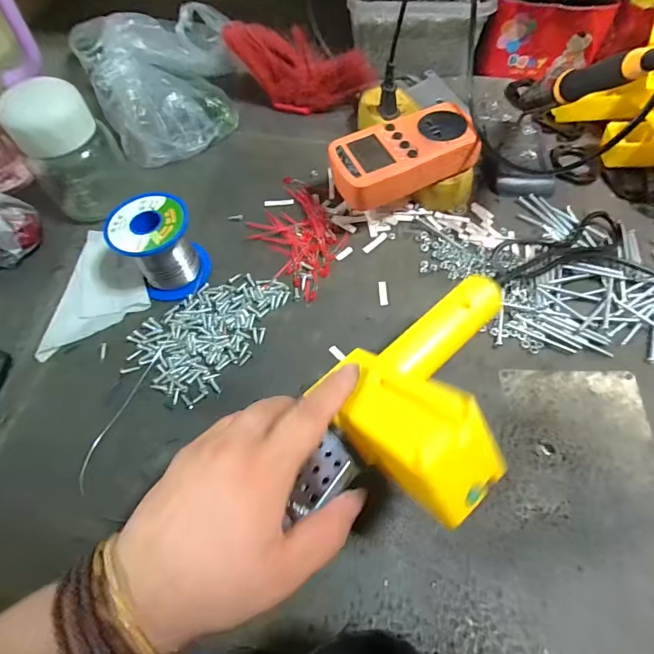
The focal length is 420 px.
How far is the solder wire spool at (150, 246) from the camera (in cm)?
35.0
